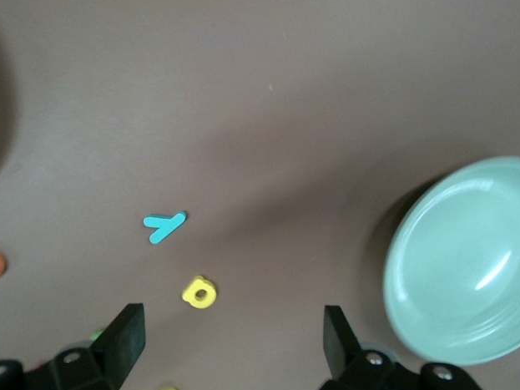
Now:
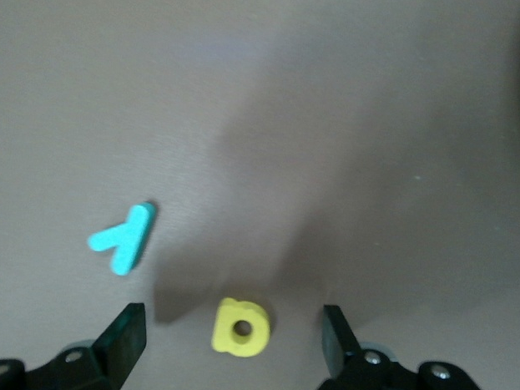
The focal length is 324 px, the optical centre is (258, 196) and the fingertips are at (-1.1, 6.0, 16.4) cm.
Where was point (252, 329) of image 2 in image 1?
[206, 294]
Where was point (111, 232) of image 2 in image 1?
[159, 220]
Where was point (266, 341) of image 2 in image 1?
[213, 301]
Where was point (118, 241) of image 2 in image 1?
[160, 226]
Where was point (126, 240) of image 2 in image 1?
[165, 226]
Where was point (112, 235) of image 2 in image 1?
[159, 221]
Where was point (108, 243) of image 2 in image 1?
[155, 224]
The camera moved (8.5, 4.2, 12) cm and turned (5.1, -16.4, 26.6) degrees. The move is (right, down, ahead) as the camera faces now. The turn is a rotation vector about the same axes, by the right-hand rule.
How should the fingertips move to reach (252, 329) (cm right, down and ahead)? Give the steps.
Same point in image 1: (206, 294)
Lens distortion: small
With the camera's turn undone = (206, 294) rotated by (-5.1, 16.4, -26.6) degrees = (355, 319)
Shift in x = 355 - 252 = 103 px
Pixels from centre = 355 - 258 = 97 px
Depth = (focal length * move right - pixels from centre * move ahead) / shift = (324 * 8.5 - 97 * 12) / 103 = (2754 - 1164) / 103 = 1590 / 103 = 15.4 cm
Right of the camera = (x - centre x) * depth / focal length = (252 - 258) * 15.4 / 324 = -0.3 cm
Down from the camera = (y - centre y) * depth / focal length = (329 - 196) * 15.4 / 324 = 6.3 cm
From the fingertips = (right, down, depth) - fingertips = (-0.3, 6.3, 15.4) - (-1.1, 6.0, 16.4) = (0.8, 0.3, -1.0) cm
Between the fingers? yes
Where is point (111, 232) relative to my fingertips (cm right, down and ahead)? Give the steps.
Same point in image 1: (159, 220)
Lens distortion: small
With the camera's turn undone = (159, 220) rotated by (-5.1, 16.4, -26.6) degrees = (278, 267)
Shift in x = 278 - 111 = 167 px
Pixels from centre = 278 - 258 = 20 px
Depth = (focal length * move right - pixels from centre * move ahead) / shift = (324 * 8.5 - 20 * 12) / 167 = (2754 - 240) / 167 = 2514 / 167 = 15.1 cm
Right of the camera = (x - centre x) * depth / focal length = (111 - 258) * 15.1 / 324 = -6.9 cm
Down from the camera = (y - centre y) * depth / focal length = (232 - 196) * 15.1 / 324 = 1.7 cm
From the fingertips = (right, down, depth) - fingertips = (-6.9, 1.7, 15.1) - (-1.1, 6.0, 16.4) = (-5.8, -4.3, -1.3) cm
Between the fingers? no
